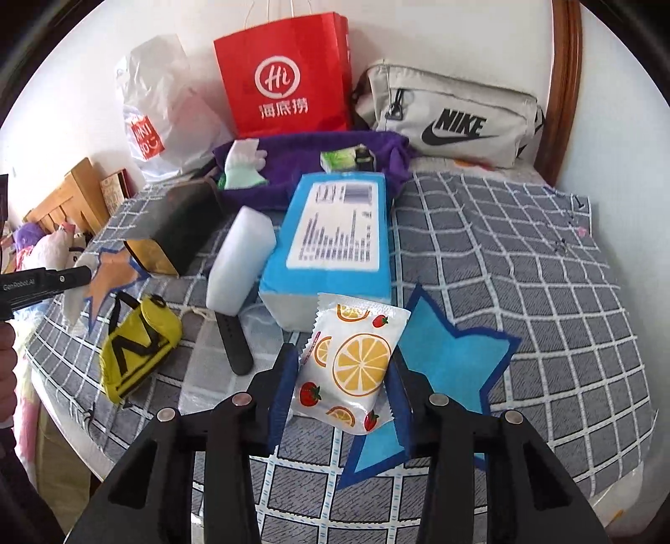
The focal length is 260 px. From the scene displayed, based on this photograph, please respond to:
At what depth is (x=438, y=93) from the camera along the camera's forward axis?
322 millimetres

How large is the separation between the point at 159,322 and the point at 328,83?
433 mm

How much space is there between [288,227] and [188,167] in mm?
401

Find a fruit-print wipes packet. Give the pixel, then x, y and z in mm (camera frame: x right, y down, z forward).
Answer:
[352,364], at (5, 35, 110)

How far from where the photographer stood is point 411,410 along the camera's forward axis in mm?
73

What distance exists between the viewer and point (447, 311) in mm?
206

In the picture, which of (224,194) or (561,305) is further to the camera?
(224,194)

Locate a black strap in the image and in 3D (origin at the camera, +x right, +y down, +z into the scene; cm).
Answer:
(235, 343), at (-8.7, 4.9, 19.7)

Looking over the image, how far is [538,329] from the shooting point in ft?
0.596

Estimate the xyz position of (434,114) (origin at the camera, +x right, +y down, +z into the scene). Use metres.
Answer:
(0.157, -0.287, 0.342)

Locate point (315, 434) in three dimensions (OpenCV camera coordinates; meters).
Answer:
(-0.017, 0.101, 0.154)

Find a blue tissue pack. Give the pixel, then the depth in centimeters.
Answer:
(335, 234), 19.1 centimeters

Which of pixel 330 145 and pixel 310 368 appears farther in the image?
pixel 330 145

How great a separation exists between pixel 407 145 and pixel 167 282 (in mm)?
400

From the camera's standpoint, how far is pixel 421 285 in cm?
22.6

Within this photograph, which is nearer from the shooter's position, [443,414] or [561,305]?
[443,414]

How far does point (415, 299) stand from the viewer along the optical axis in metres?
0.217

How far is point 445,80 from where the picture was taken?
307 mm

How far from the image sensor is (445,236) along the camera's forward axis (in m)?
0.265

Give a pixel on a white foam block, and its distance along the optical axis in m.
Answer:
(241,264), 0.182 m

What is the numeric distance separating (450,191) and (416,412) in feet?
1.070
